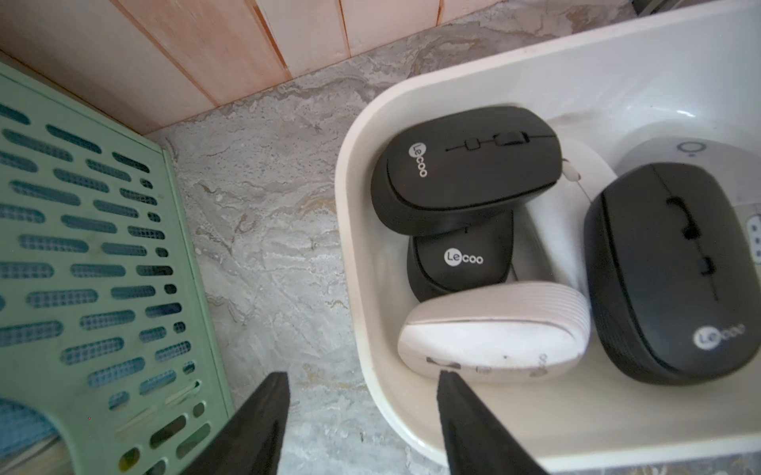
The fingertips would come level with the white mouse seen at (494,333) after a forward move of 30 mm.
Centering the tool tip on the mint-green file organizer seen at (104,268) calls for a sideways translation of 143 mm to the left.
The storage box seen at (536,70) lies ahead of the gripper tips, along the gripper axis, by 85 mm.
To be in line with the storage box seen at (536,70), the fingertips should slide 76 mm to the right.
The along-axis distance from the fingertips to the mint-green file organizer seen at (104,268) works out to 55 mm.
